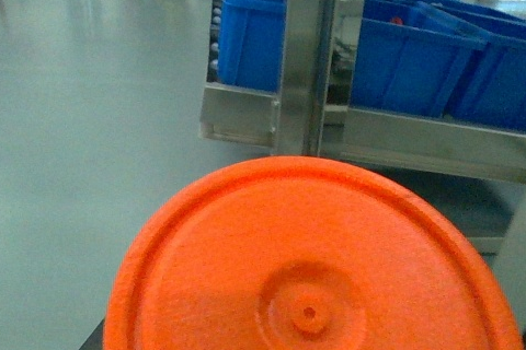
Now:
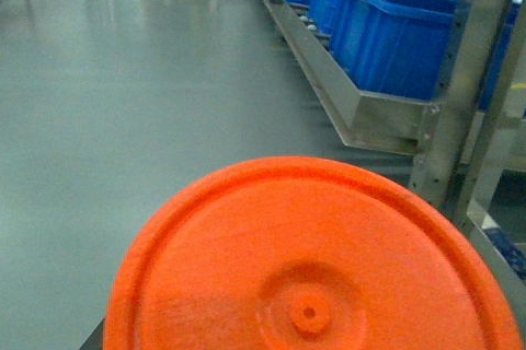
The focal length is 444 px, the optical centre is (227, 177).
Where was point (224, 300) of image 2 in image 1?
moved
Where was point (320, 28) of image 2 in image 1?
hidden
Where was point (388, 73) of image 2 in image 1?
[240, 66]
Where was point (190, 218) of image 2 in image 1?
moved
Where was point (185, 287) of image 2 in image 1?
moved
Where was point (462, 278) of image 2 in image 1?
on the gripper
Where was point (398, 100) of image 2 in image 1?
[247, 92]
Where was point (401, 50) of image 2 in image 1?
[249, 42]
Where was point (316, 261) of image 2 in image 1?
moved
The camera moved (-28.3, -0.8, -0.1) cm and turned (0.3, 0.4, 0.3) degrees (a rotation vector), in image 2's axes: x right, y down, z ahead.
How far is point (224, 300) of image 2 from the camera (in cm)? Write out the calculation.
Same point in image 1: it moved, so can't triangulate
Estimated depth ~ 7.2 cm
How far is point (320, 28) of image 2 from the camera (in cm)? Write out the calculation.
Same point in image 1: hidden, so can't triangulate
Estimated depth ~ 131.9 cm
